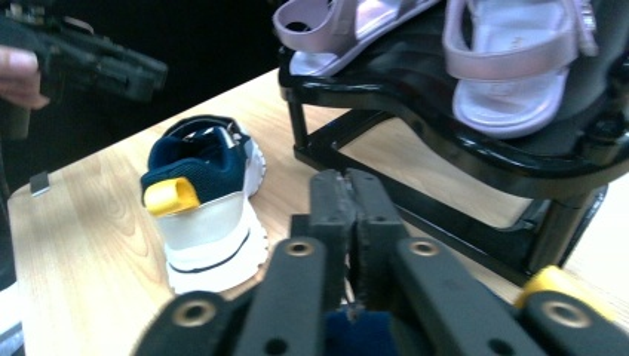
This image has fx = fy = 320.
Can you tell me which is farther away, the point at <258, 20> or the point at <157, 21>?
The point at <258, 20>
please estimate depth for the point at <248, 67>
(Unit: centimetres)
129 centimeters
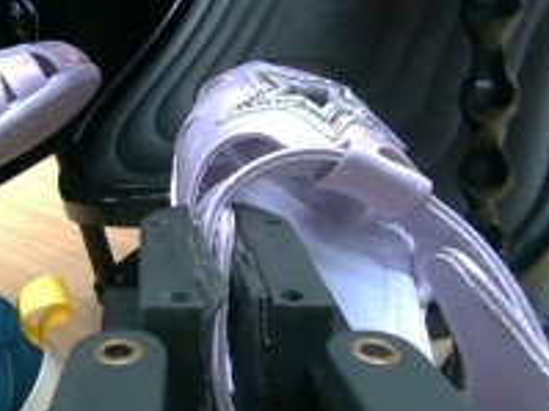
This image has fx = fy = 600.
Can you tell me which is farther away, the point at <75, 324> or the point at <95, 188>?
The point at <75, 324>
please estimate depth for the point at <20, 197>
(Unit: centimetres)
57 centimeters
